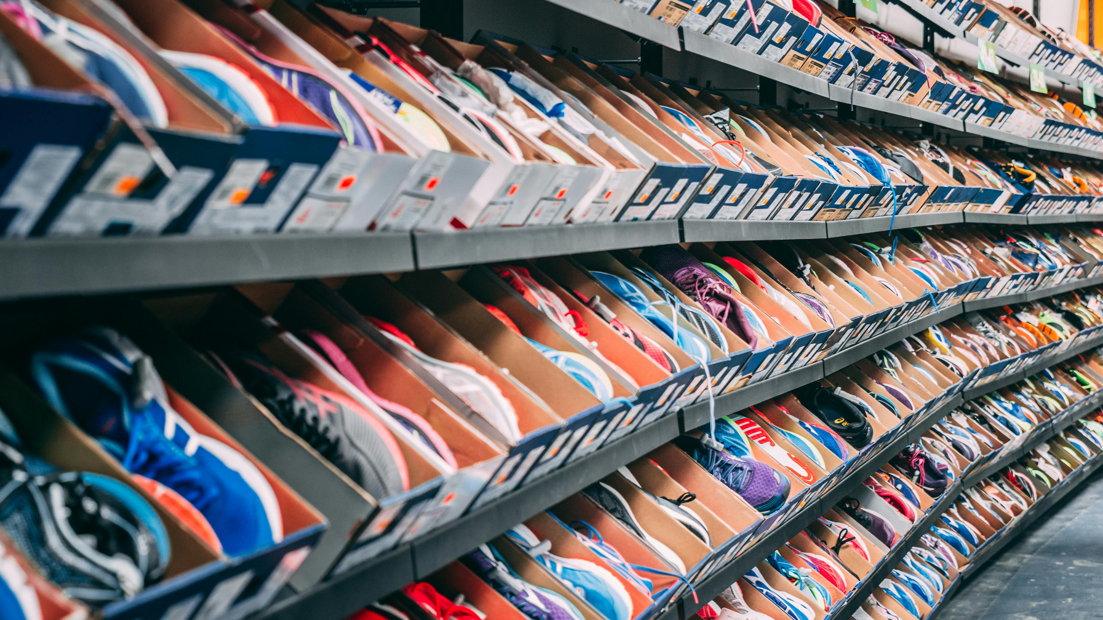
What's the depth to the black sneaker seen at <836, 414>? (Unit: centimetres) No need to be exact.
roughly 252 cm
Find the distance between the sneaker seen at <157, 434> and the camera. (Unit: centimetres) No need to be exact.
roughly 112 cm
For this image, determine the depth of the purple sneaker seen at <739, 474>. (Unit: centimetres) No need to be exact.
roughly 204 cm
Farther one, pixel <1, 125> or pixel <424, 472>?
pixel <424, 472>
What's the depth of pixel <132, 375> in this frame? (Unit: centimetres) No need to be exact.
roughly 113 cm
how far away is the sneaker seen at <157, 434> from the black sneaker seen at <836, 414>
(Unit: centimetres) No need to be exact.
roughly 166 cm
